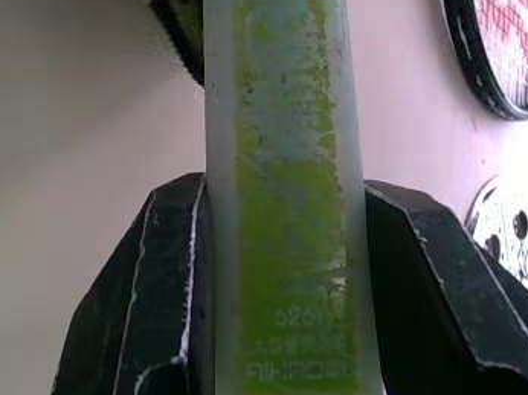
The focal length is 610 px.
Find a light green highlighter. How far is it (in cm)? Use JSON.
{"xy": [298, 382], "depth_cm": 8.1}
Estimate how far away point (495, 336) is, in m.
0.059
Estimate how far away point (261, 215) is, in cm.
8.6
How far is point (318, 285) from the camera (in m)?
0.083
